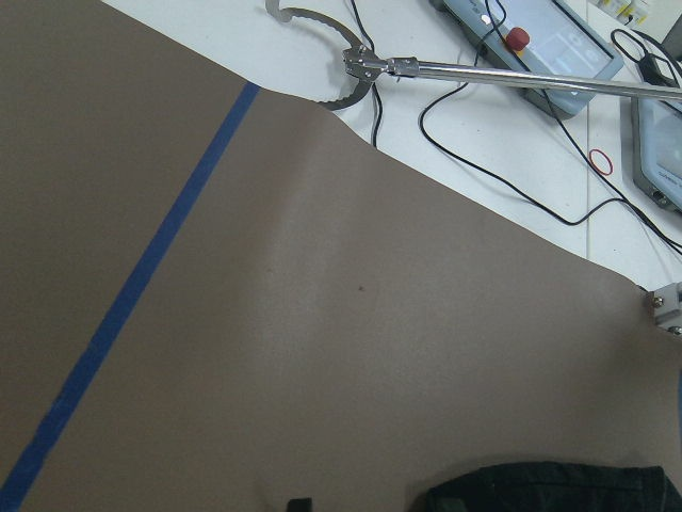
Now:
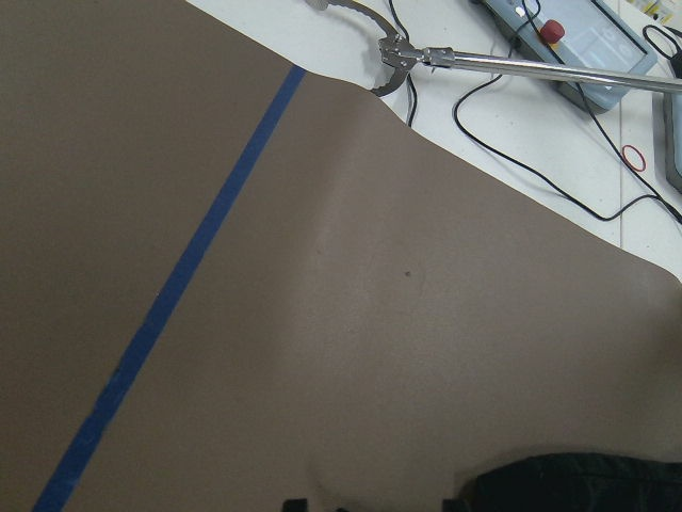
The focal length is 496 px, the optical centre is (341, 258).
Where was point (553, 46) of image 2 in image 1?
[519, 53]
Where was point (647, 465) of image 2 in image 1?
[601, 472]
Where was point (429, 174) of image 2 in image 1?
[385, 188]
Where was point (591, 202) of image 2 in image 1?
[558, 207]
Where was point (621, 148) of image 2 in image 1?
[588, 153]
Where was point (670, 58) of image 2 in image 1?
[638, 61]
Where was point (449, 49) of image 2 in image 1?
[413, 59]
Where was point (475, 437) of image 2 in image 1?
[427, 450]
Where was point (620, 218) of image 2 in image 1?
[587, 222]
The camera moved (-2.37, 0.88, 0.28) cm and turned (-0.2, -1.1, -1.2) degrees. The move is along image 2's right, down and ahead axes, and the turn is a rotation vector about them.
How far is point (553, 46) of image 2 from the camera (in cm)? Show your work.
Match in image 1: (519, 53)
Lens distortion: small
With the camera's turn undone = (519, 53) rotated by (0.2, 1.1, 1.2) degrees = (534, 53)
Shift in x = 534 - 553 = -19 px
Pixels from centre = 534 - 341 = 193 px
Depth = (focal length * move right - pixels from centre * move ahead) / shift = (496 * (-2.37) - 193 * 0.28) / (-19) = (-1175.52 - 54.04) / (-19) = -1229.56 / (-19) = 64.7 cm
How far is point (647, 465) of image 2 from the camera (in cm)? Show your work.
Match in image 1: (601, 472)
Lens distortion: small
With the camera's turn undone = (601, 472) rotated by (0.2, 1.1, 1.2) degrees = (608, 478)
Shift in x = 608 - 647 = -39 px
Pixels from centre = 608 - 341 = 267 px
Depth = (focal length * move right - pixels from centre * move ahead) / shift = (496 * (-2.37) - 267 * 0.28) / (-39) = (-1175.52 - 74.76) / (-39) = -1250.28 / (-39) = 32.1 cm
